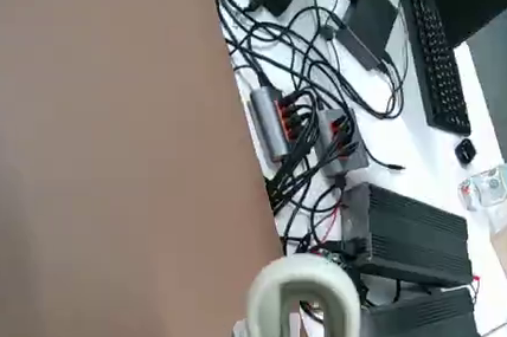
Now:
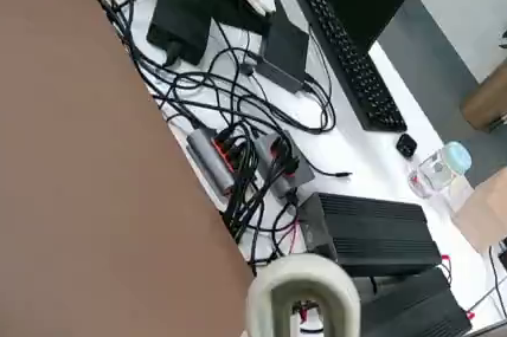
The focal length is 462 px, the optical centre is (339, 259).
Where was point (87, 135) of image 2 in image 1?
[151, 67]
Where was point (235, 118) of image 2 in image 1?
[303, 84]
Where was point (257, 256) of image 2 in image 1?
[291, 233]
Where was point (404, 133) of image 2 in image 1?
[467, 137]
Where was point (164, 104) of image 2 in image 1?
[235, 52]
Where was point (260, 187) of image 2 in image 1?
[312, 165]
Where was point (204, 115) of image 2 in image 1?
[273, 73]
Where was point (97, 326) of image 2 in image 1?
[117, 271]
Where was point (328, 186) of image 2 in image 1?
[379, 177]
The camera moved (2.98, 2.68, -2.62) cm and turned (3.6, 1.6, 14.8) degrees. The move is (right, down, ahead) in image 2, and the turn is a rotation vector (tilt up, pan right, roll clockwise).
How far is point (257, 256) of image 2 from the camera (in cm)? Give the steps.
Match in image 1: (291, 233)
Lens distortion: small
With the camera's turn undone = (291, 233) rotated by (-3.6, -1.6, -14.8) degrees = (277, 277)
Disparity in y = 277 − 256 = 21 px
Pixels from centre = 277 − 259 = 18 px
Depth = (focal length × move down − pixels from centre × move ahead) / disparity = (462 × 2.68 − 18 × (-2.62)) / 21 = (1238.16 − (-47.16)) / 21 = 1285.32 / 21 = 61.2 cm
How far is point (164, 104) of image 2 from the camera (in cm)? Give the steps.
Match in image 1: (235, 52)
Lens distortion: small
With the camera's turn undone = (235, 52) rotated by (-3.6, -1.6, -14.8) degrees = (179, 118)
Disparity in x = 179 − 164 = 15 px
Pixels from centre = 179 − 339 = -160 px
Depth = (focal length × move right − pixels from centre × move ahead) / disparity = (462 × 2.98 − (-160) × (-2.62)) / 15 = (1376.76 − 419.2) / 15 = 957.56 / 15 = 63.8 cm
